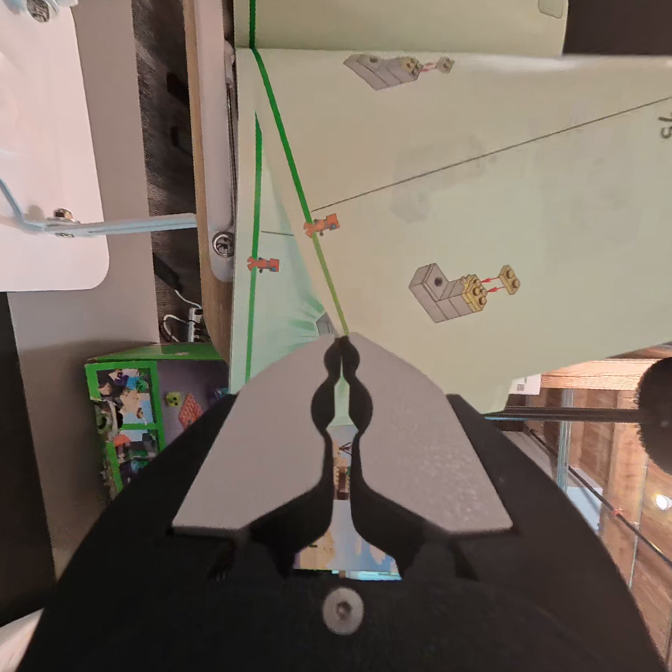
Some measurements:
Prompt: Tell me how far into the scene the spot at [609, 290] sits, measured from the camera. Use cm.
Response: 17.5 centimeters

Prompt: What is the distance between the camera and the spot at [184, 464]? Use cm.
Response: 7.5 centimeters

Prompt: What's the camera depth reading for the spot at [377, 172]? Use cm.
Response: 15.6 centimeters

